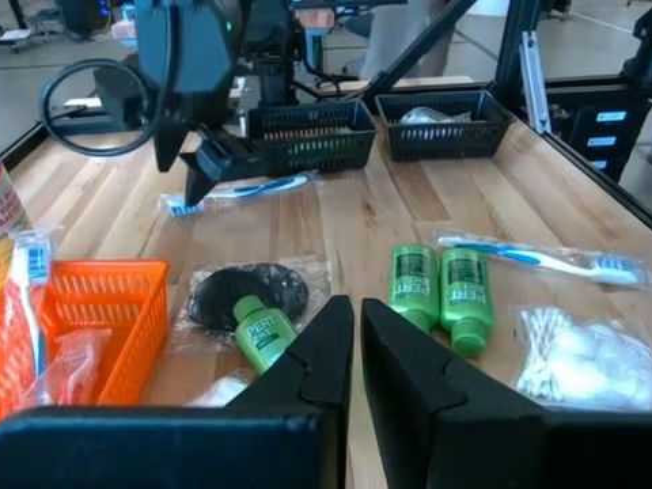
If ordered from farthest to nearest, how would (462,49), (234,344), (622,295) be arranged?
(462,49)
(622,295)
(234,344)

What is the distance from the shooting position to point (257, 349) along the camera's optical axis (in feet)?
0.96

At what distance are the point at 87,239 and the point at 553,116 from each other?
0.70m

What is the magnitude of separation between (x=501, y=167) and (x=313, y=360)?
52.9 centimetres

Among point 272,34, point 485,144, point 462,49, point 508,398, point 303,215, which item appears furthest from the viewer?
point 462,49

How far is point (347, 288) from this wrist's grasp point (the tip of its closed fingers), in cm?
26.5

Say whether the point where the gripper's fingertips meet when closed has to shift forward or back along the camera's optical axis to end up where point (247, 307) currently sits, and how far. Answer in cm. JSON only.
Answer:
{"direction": "forward", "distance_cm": 21.2}

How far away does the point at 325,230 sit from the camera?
0.45 meters

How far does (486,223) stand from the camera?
44.6 cm

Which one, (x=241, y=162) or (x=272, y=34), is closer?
(x=241, y=162)

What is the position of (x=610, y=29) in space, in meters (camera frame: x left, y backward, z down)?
(-2.619, -4.091, -1.983)

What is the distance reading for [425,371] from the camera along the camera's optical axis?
0.07m

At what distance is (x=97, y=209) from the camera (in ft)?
1.61

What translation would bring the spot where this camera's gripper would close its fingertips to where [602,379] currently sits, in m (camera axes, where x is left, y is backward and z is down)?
(-0.157, -0.154, 0.061)

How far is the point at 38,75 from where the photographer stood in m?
3.89

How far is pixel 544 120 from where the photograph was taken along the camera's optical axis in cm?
62.3

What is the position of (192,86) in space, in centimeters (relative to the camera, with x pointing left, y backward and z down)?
(9.2, -29.8, -10.8)

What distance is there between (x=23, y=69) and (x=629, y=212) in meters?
5.03

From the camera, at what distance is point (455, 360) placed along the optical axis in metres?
0.07

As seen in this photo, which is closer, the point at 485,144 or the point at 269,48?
the point at 485,144

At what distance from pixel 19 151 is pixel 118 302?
0.42 metres

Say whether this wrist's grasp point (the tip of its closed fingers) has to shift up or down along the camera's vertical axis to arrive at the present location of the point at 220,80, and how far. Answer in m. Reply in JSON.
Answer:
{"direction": "up", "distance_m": 0.130}

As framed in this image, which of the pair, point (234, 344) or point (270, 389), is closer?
point (270, 389)

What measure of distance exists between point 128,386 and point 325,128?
443mm

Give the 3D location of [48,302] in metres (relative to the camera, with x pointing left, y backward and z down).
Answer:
(0.211, -0.325, 0.044)

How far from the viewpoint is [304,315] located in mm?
349

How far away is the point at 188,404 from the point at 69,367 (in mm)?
77
